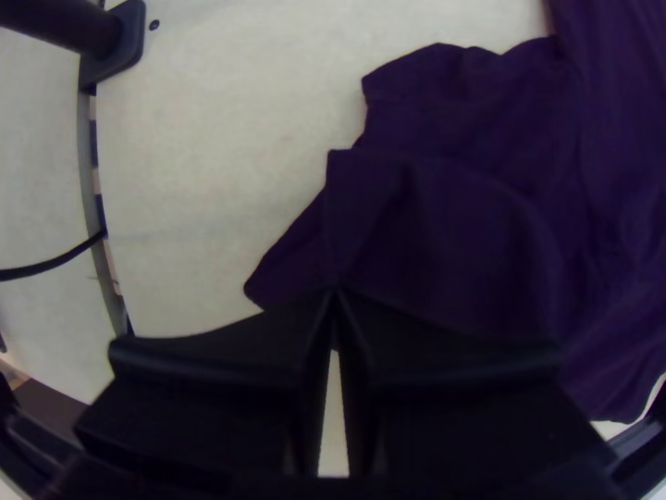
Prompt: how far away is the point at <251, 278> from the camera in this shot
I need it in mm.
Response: 141

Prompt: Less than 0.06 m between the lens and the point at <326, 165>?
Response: No.

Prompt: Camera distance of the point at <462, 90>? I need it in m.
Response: 0.117

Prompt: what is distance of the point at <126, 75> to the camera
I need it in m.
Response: 0.126

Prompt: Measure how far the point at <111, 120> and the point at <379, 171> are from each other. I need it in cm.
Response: 14.6

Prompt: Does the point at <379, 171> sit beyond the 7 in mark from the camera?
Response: No.

